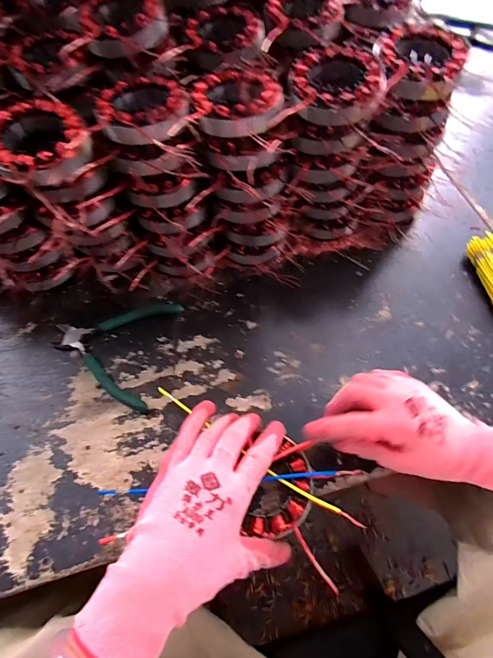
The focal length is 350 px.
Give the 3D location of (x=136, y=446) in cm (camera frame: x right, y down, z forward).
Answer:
(-11.1, 11.9, 35.8)

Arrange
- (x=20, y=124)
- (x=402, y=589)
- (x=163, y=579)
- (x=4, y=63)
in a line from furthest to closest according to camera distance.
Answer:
(x=402, y=589) > (x=4, y=63) > (x=20, y=124) > (x=163, y=579)

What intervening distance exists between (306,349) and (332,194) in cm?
18.3

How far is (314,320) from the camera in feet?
1.41

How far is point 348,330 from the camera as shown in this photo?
0.42 meters

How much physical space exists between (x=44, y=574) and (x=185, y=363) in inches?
8.79

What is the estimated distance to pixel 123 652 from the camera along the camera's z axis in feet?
0.65

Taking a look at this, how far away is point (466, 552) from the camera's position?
40.2 centimetres

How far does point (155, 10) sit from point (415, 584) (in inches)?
41.06

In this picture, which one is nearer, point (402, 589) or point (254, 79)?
point (254, 79)

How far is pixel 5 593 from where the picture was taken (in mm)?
298

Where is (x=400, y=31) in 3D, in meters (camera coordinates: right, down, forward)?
(0.154, -0.297, 0.355)

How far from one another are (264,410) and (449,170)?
0.47 m

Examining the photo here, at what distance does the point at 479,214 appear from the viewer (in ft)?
1.61

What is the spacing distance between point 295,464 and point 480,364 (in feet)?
0.80

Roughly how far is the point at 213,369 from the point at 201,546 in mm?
192

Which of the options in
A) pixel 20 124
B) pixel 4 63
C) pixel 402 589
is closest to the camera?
pixel 20 124

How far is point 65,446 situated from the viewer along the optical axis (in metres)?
0.36

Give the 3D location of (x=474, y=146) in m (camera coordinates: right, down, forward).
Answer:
(0.362, -0.289, 0.562)

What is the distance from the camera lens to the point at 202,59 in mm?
393

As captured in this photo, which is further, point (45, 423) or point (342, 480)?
point (45, 423)

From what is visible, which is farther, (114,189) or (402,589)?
(402,589)

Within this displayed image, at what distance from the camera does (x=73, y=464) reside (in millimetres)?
352
